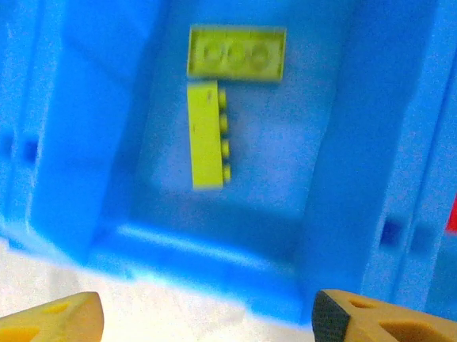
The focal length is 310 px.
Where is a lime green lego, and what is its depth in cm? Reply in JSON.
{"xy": [232, 53], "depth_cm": 21.1}
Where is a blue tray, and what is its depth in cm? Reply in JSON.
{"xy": [72, 168], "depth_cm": 15.0}
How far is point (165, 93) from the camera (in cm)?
22.8
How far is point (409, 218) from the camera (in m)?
0.11
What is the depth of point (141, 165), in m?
0.23
